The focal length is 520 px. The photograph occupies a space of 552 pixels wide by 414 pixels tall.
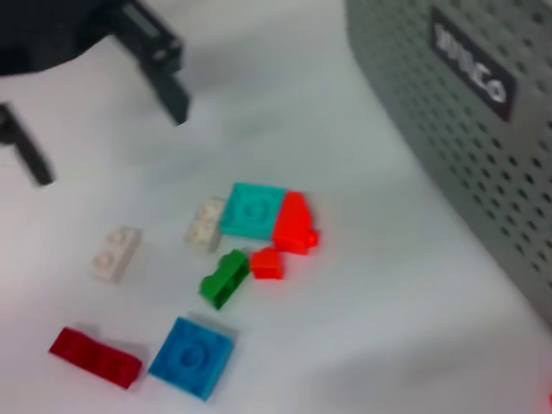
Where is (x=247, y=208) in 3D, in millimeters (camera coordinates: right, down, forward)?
(-19, -1, 301)

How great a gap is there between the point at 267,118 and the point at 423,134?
0.11 meters

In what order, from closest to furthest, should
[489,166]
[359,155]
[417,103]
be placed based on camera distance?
[489,166] < [417,103] < [359,155]

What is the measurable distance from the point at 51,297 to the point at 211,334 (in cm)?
10.4

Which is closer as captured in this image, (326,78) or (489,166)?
(489,166)

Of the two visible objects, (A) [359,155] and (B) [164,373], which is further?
(A) [359,155]

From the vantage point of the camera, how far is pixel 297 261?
290 mm

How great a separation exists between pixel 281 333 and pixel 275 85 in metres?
0.18

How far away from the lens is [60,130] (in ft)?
1.21

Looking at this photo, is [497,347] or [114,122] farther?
[114,122]

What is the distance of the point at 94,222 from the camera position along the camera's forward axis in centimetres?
32.3

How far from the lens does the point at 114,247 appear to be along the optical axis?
300 millimetres

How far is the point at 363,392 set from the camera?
24.9cm

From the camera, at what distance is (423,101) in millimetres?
267

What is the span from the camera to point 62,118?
1.232ft

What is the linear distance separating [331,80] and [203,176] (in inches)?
4.35

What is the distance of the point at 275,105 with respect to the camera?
35.3 cm

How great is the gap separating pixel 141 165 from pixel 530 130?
0.24 meters

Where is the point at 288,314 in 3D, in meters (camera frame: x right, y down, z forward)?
(0.004, 0.055, 0.274)

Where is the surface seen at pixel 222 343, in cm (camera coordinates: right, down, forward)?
(-2.9, 6.6, 25.9)

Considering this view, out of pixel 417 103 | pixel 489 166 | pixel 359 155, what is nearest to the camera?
pixel 489 166

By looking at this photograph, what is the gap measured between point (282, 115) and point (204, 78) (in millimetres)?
70

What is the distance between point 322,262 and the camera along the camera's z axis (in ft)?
0.94
